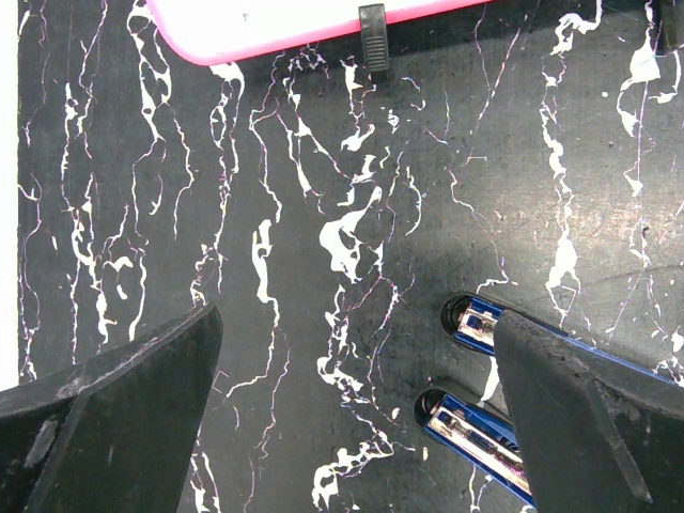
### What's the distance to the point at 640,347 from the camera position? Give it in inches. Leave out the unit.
9.1

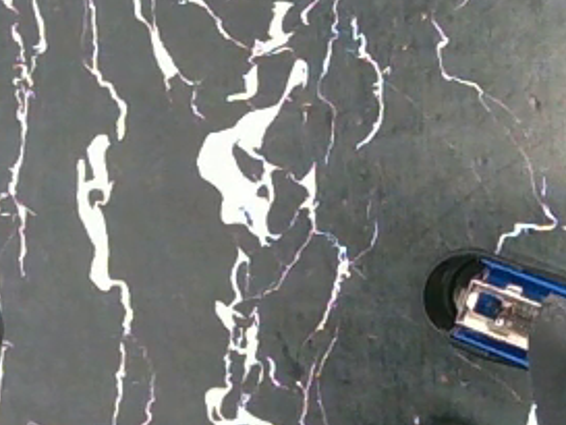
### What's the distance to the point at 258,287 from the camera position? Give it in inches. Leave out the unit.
11.3

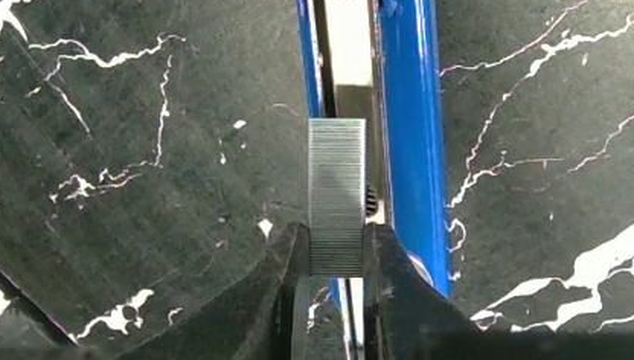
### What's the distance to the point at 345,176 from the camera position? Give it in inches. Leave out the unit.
5.5

